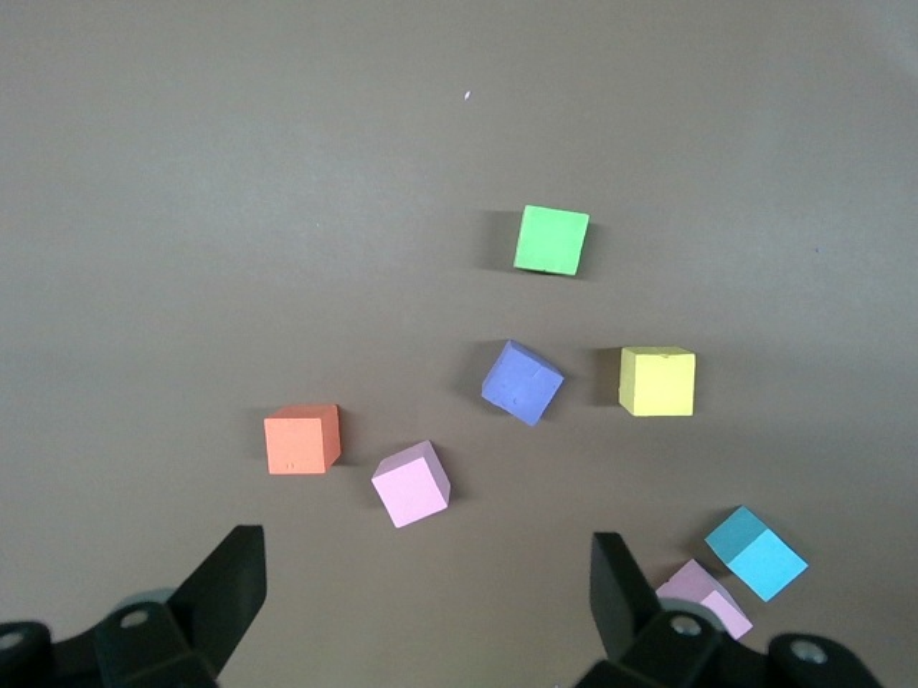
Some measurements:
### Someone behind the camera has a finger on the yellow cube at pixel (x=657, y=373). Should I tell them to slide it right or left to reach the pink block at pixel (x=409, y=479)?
left

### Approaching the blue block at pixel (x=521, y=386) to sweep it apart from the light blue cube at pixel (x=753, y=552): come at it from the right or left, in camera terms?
right

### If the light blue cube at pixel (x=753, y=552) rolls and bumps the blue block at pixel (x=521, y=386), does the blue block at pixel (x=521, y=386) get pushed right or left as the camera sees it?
left

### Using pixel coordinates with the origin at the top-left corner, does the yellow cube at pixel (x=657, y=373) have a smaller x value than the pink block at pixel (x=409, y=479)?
no

